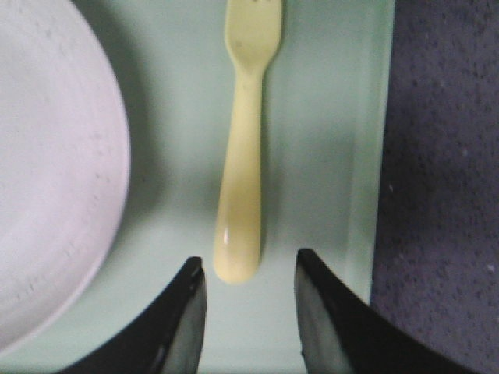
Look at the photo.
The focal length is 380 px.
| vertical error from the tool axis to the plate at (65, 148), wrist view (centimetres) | 2 up |
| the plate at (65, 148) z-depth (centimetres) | 17 |
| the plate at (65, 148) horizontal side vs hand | left |
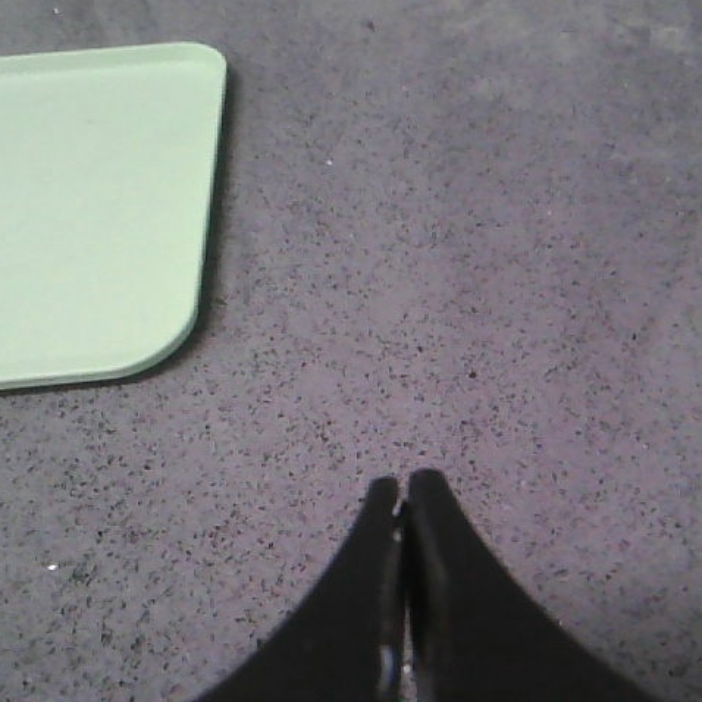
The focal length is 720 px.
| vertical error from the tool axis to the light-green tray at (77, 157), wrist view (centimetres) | 2 up |
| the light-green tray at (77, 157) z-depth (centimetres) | 41 |
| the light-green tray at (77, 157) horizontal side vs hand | left |
